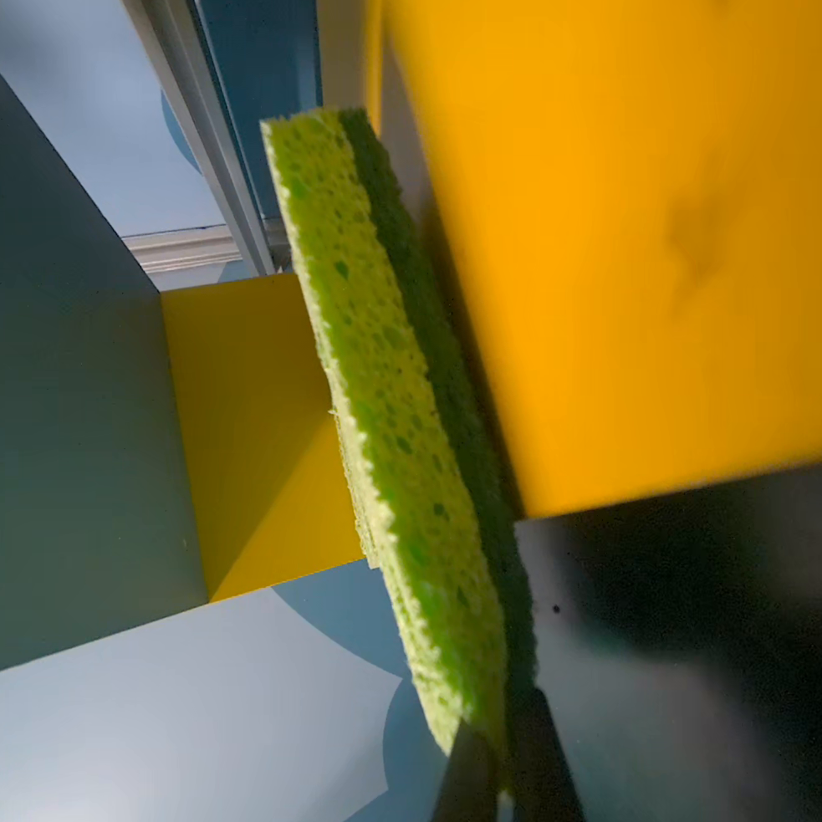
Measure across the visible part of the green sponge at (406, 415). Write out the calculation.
Physical span: about 11.2 cm
Opposite edges: (323, 110), (497, 749)
Span in the image = sqrt((497 - 323)^2 + (749 - 110)^2) = 662 px
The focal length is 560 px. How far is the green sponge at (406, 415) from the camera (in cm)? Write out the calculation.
Depth = focal length * physical span / span in the image = 560 * 11.2 / 662 = 9.5 cm
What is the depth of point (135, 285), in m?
0.331
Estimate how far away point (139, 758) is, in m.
0.664
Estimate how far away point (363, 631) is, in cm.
73.4
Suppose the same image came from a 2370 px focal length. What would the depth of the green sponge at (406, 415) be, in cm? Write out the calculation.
Depth = focal length * physical span / span in the image = 2370 * 11.2 / 662 = 40.1 cm
